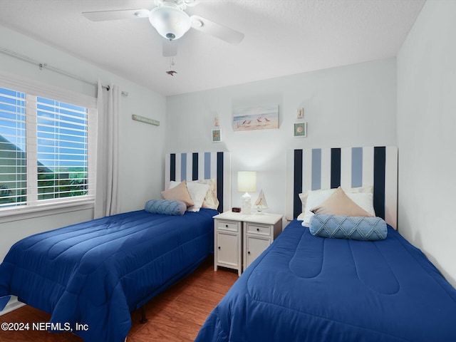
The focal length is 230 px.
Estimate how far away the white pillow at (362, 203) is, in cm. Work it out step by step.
Opposite edges: (345, 192), (375, 215)
Real size ≈ 38.7 cm
Apparent size = √((375 − 345)² + (215 − 192)²) = 38 px
Distance from the camera = focal length × real size / apparent size = 230 × 38.7 / 38 = 234.2 cm
